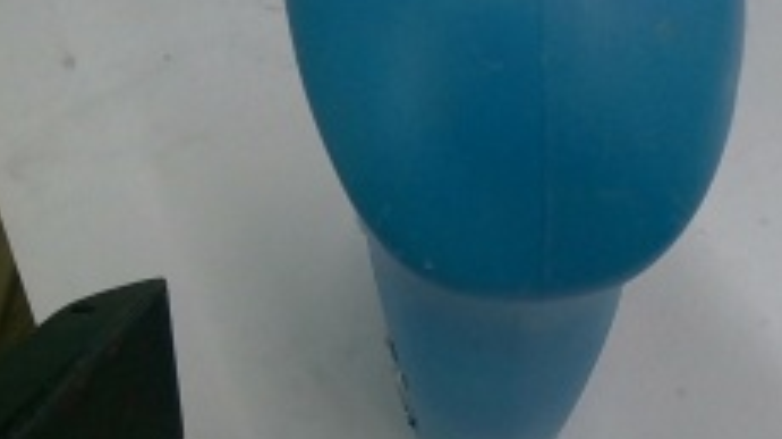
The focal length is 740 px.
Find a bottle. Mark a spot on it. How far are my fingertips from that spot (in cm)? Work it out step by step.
Where the fingertips would meet: pixel (493, 310), depth ≈ 11.2 cm
Bottle: pixel (515, 83), depth ≈ 7.0 cm
Forward = object depth - fingertip depth = 7.0 - 11.2 = -4.2 cm
Right of the fingertips ≈ -0.1 cm
Down from the fingertips ≈ -2.4 cm
Distance = √(forward² + right² + down²) = √((-4.2)² + (-0.1)² + (-2.4)²) = 4.8 cm
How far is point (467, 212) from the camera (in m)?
0.075
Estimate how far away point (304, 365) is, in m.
0.229
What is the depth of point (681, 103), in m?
0.073
